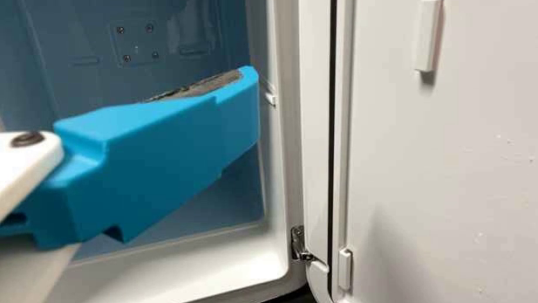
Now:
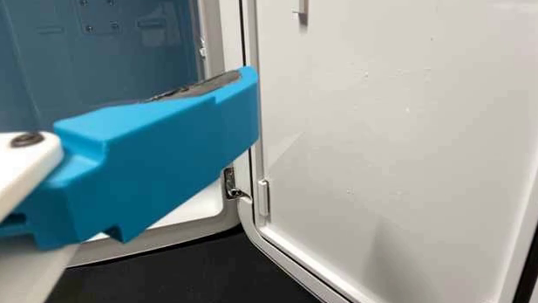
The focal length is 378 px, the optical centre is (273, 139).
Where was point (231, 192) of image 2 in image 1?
[300, 255]
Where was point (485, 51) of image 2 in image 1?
out of view
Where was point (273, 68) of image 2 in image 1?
[372, 129]
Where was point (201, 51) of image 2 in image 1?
[270, 97]
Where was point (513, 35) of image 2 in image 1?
out of view
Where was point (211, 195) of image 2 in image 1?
[270, 249]
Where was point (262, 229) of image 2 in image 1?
[340, 302]
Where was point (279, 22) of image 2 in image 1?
[388, 77]
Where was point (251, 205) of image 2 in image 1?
[327, 274]
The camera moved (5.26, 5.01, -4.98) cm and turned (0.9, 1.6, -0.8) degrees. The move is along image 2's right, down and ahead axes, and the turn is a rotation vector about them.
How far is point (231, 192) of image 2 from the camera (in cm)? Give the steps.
In image 1: (300, 255)
Lens distortion: small
With the camera's turn undone = (300, 255) rotated by (-0.9, -1.6, 0.8) degrees = (288, 262)
Shift in y = 262 - 192 = 70 px
Pixels from centre = 262 - 139 = 123 px
Depth = (focal length · move down - pixels from centre · move ahead) / shift = (378 · 5.01 - 123 · (-4.98)) / 70 = (1893.78 - (-612.54)) / 70 = 2506.32 / 70 = 35.8 cm
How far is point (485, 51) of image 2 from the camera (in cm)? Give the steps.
In image 1: out of view, so can't triangulate
Depth by eye ≈ 16.6 cm
